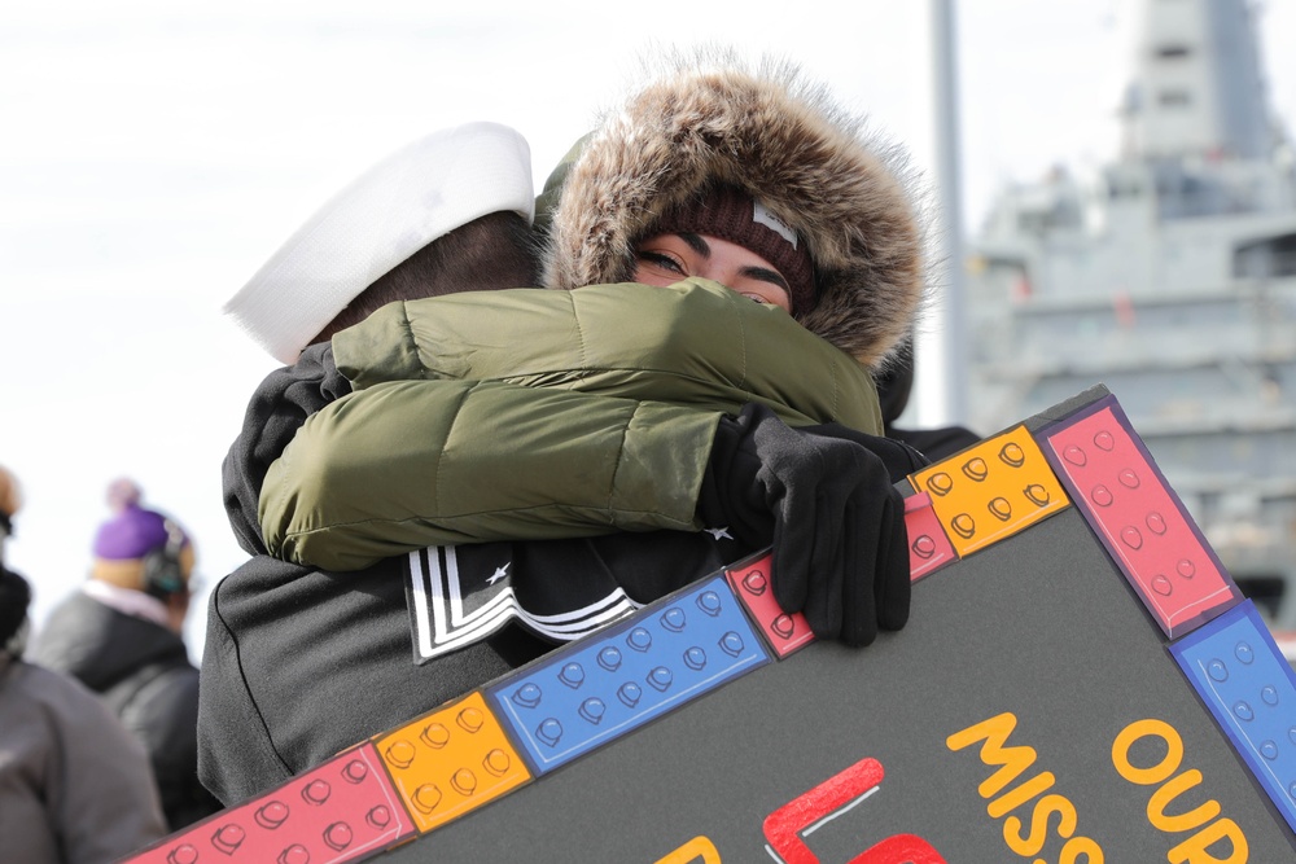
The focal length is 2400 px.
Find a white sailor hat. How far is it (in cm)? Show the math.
Pixel: (382, 229)
Opposite edges: (240, 325), (520, 136)
Span in the image = √((520 − 240)² + (325 − 136)²) = 338 px
True span ≈ 26.4 cm
Depth = focal length × true span ÷ span in the image = 2400 × 26.4 ÷ 338 = 187.5 cm
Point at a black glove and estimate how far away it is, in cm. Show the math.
Pixel: (814, 521)
Opposite edges: (726, 417), (900, 627)
Span in the image = √((900 − 726)² + (627 − 417)²) = 273 px
True span ≈ 18.0 cm
Depth = focal length × true span ÷ span in the image = 2400 × 18.0 ÷ 273 = 158.2 cm
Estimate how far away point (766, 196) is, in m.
1.87
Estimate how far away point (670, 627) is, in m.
1.60
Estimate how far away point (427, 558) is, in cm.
164.2
